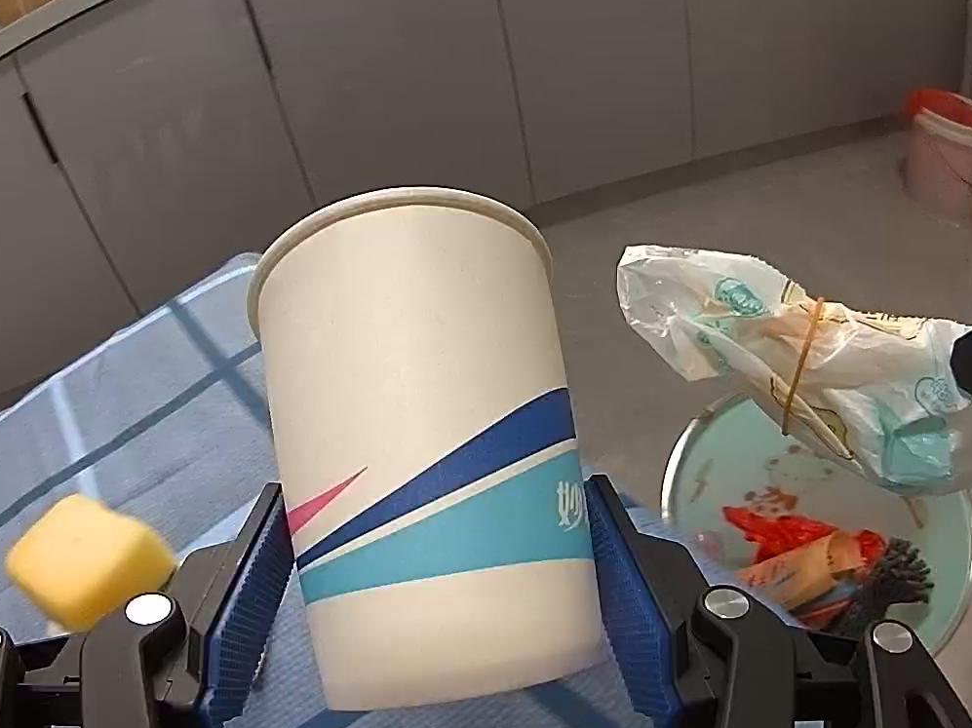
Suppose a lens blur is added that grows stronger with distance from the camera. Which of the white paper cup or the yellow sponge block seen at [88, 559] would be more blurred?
the yellow sponge block
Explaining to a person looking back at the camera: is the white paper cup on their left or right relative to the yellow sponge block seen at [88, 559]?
left
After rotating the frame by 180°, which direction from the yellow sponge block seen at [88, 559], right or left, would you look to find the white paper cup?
left
